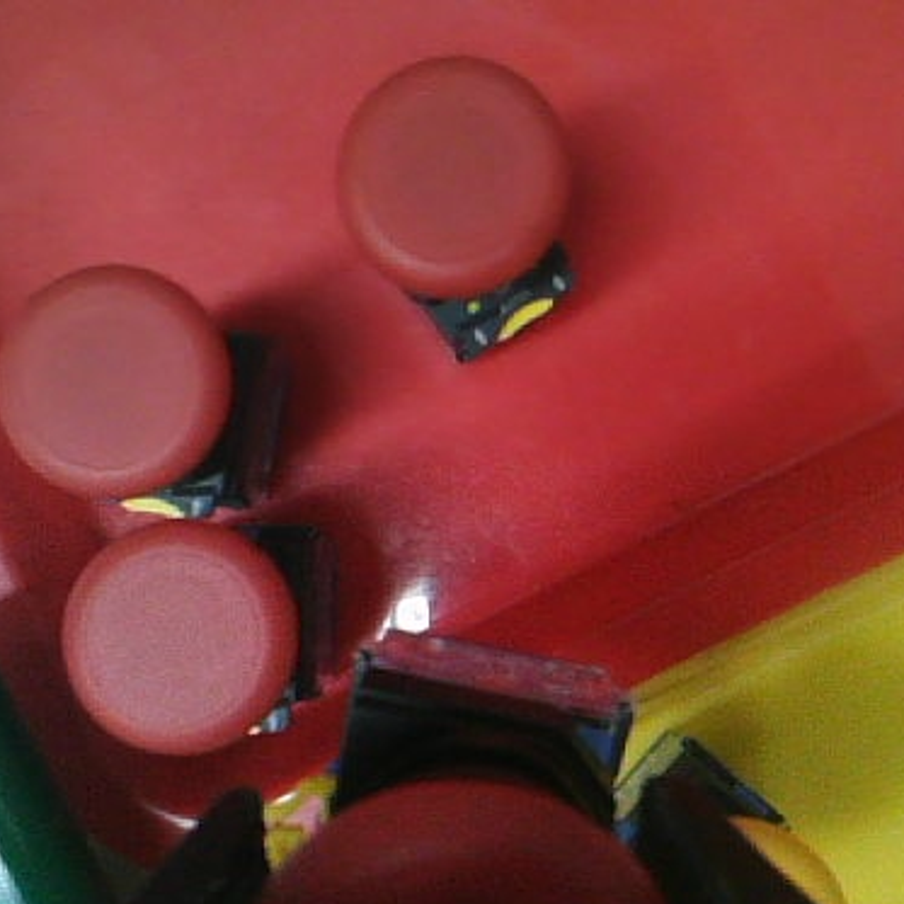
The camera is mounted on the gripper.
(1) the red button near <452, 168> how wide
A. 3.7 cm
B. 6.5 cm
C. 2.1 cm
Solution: A
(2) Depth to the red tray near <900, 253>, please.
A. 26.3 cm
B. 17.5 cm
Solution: A
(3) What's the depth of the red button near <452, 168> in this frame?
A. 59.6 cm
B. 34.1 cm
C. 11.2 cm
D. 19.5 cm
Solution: D
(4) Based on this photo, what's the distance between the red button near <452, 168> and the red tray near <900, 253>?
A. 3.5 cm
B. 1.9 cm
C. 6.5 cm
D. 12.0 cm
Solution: D
